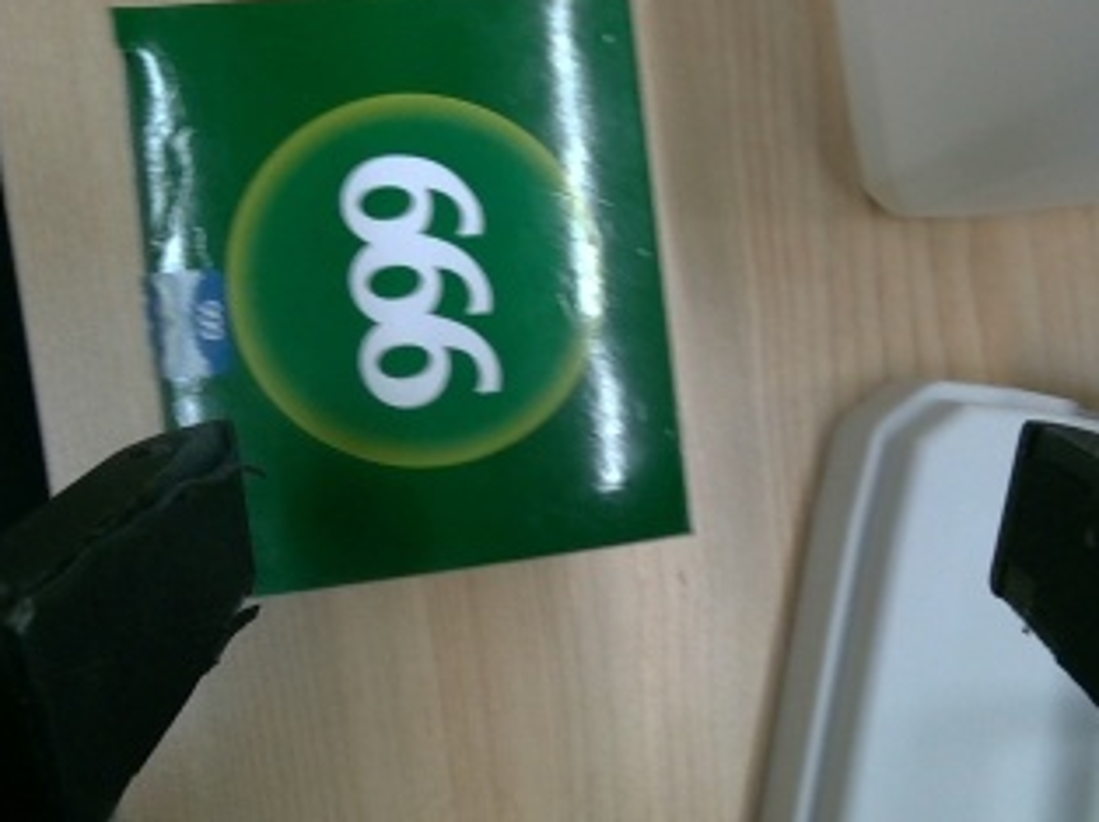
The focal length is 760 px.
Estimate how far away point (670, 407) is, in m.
0.12
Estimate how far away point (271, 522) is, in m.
0.11
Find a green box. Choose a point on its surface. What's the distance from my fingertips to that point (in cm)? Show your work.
Where the fingertips would meet: pixel (618, 460), depth: about 11.2 cm
Green box: pixel (407, 288), depth: about 11.1 cm
Ahead = object depth - fingertip depth = 11.1 - 11.2 = -0.1 cm
Right of the fingertips: about -3.1 cm
Down from the fingertips: about -2.5 cm
Distance = sqrt(ahead^2 + right^2 + down^2) = sqrt((-0.1)^2 + (-3.1)^2 + (-2.5)^2) = 4.0 cm
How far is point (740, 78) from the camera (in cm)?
19.6
